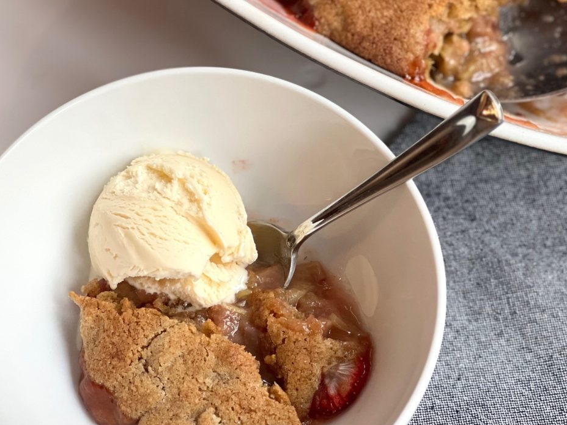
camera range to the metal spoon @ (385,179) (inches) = 12.4
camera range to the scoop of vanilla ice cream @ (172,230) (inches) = 12.8
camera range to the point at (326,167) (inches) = 13.6
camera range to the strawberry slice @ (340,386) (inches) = 12.5
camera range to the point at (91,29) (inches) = 15.7
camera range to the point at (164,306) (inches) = 13.0
